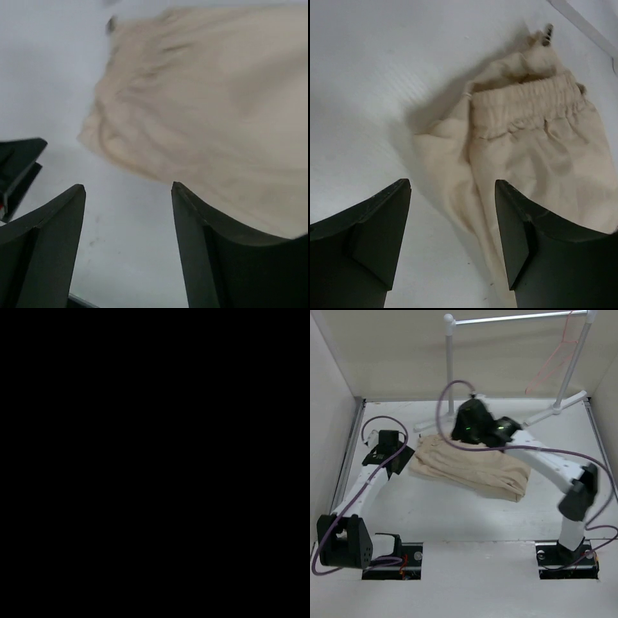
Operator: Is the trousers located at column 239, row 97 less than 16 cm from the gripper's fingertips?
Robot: no
